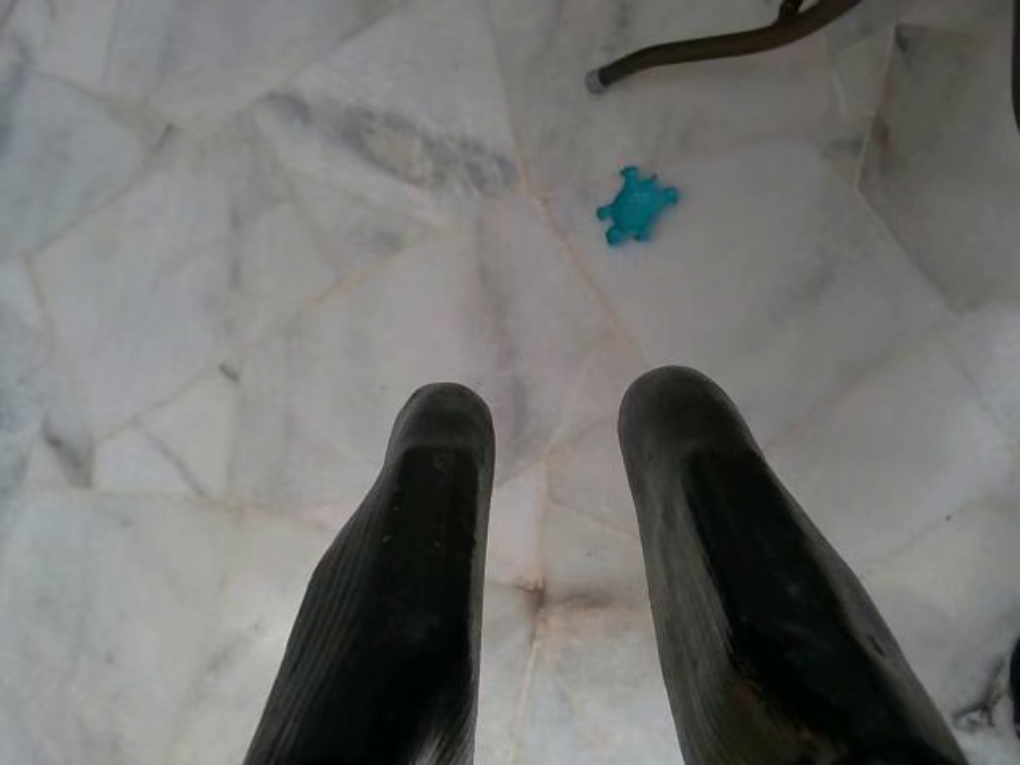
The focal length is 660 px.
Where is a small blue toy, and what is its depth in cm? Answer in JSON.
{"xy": [636, 204], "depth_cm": 74.5}
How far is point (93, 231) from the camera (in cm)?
92.9
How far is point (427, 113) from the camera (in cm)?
85.0
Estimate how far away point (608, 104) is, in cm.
80.5
